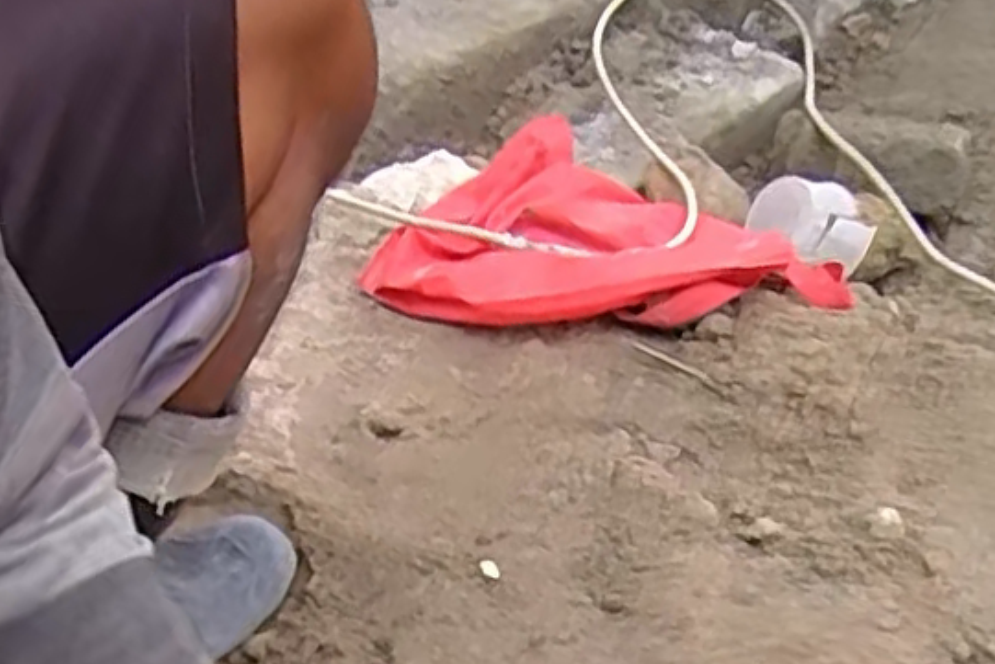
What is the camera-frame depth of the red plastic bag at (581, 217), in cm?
96.1
